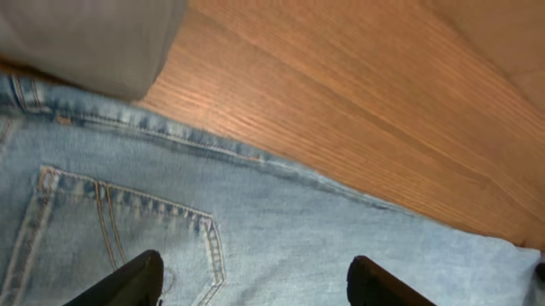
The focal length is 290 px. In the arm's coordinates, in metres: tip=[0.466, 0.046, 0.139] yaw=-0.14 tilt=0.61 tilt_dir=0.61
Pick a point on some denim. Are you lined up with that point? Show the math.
Denim: at (104, 184)
Going straight down, the gripper lands at: (172, 198)
Error right in the picture ≈ -0.044 m
Error up in the picture ≈ 0.014 m
Picture right, in the arm's axes = (cos(yaw), sin(yaw)) = (cos(-0.14), sin(-0.14)) = (0.990, -0.140)
Picture up, in the arm's axes = (-sin(yaw), cos(yaw)) = (0.140, 0.990)
Move = error right · picture right + error up · picture up = -0.044 · (0.990, -0.140) + 0.014 · (0.140, 0.990) = (-0.042, 0.020) m
Goal = tip + move = (0.466, 0.046) + (-0.042, 0.020) = (0.424, 0.066) m
Distance to move = √((-0.042)² + 0.020²) = 0.047 m
Lined up (within 0.02 m)? 0.047 ≥ 0.02, so no
